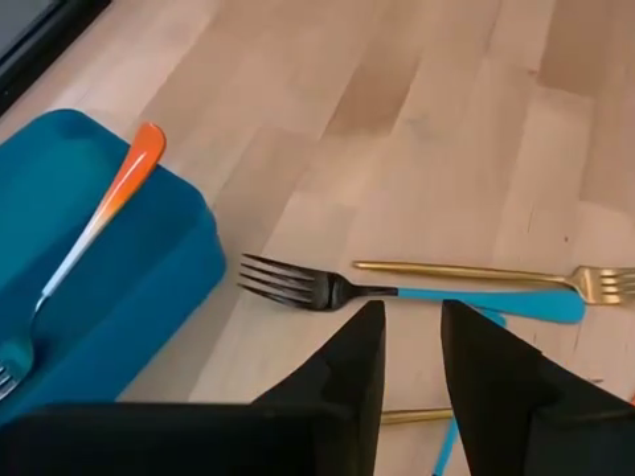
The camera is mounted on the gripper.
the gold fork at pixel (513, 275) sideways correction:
0.077m to the right
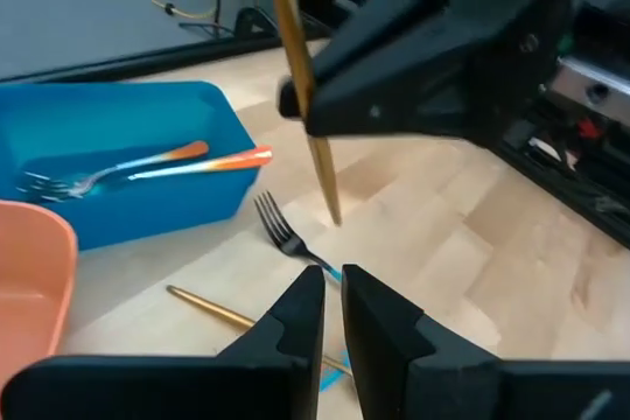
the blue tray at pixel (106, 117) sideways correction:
0.180m to the left
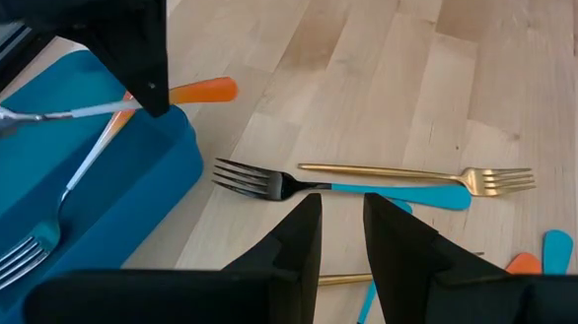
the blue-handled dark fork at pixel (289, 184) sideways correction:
0.029m to the left
